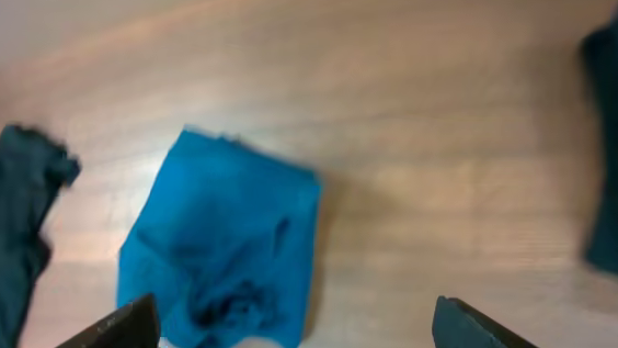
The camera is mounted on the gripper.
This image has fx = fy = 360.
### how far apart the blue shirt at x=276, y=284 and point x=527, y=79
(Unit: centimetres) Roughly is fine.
31 centimetres

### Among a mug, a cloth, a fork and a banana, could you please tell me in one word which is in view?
Cloth

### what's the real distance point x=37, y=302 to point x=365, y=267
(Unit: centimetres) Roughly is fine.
51 centimetres

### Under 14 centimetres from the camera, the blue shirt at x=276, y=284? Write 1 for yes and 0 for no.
0

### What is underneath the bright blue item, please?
A brown wood-look surface

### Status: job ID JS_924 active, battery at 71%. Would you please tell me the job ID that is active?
JS_924

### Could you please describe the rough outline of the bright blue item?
Roughly rectangular, with uneven edges

